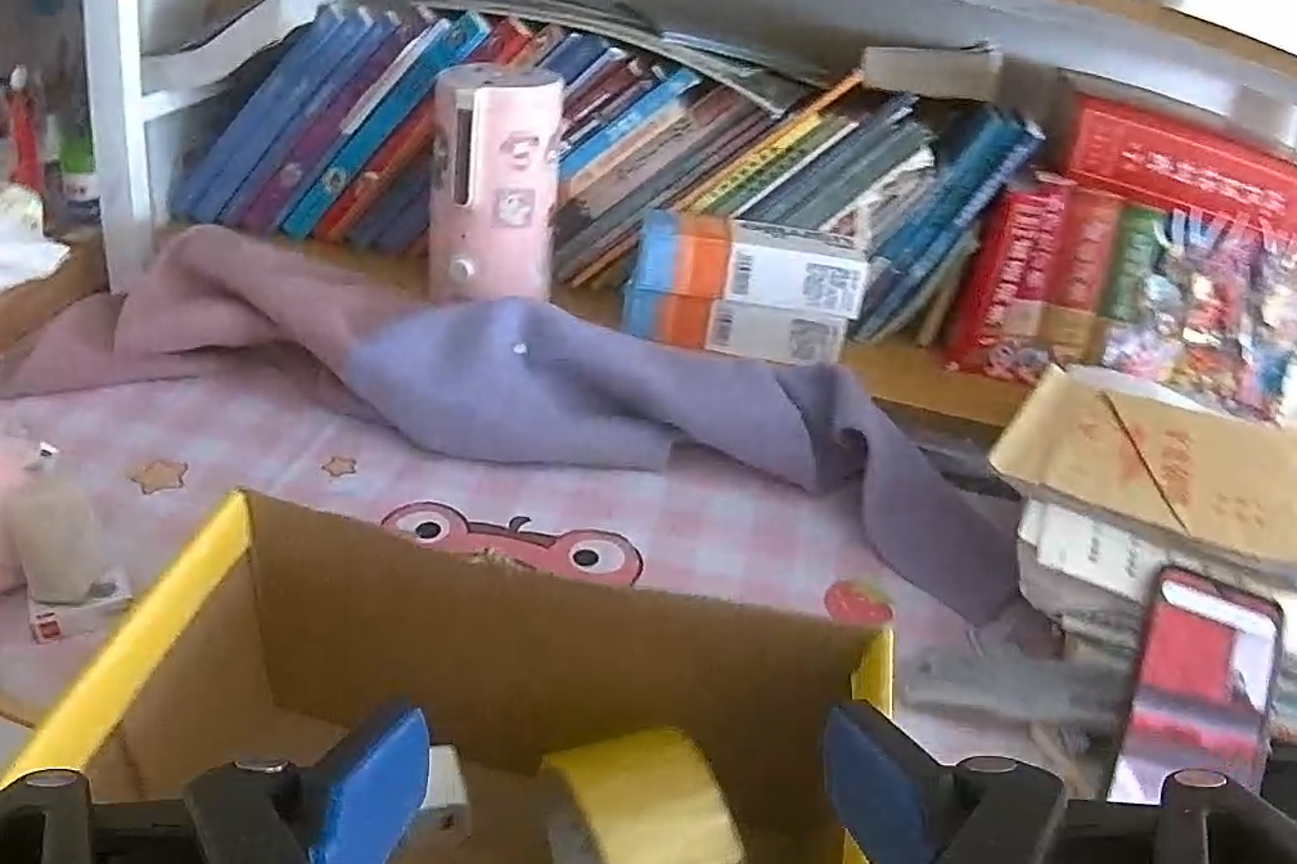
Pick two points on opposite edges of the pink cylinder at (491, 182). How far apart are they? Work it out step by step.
Real size: about 8.4 cm
Edges: (430, 180), (558, 186)
Size in pixels = sqrt((558 - 430)^2 + (186 - 180)^2) = 128 px
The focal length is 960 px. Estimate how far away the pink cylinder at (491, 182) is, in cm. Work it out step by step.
Distance from the camera = focal length * real size / size in pixels = 960 * 8.4 / 128 = 63.0 cm
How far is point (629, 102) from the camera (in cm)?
61.4
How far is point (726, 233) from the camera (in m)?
0.601
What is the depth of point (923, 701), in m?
0.437
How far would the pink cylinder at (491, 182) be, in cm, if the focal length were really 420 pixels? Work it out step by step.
Distance from the camera = focal length * real size / size in pixels = 420 * 8.4 / 128 = 27.6 cm
